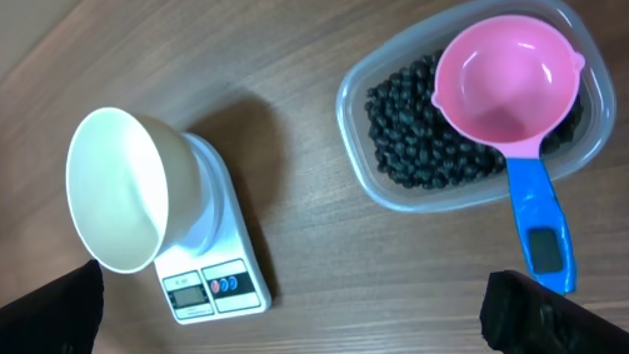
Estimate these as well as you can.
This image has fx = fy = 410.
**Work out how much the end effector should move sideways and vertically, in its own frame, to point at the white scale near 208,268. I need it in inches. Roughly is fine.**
Aligning the claw with the white scale near 208,268 in the gripper's own frame takes 4 inches to the left and 10 inches down.

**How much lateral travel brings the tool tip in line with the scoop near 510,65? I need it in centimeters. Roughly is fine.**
13 centimeters to the right, approximately.

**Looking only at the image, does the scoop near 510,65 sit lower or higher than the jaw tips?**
In the image, the scoop near 510,65 appears higher than the jaw tips.

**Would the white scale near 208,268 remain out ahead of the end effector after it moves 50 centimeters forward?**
no

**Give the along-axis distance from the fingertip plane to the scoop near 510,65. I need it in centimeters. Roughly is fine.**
About 17 centimeters.

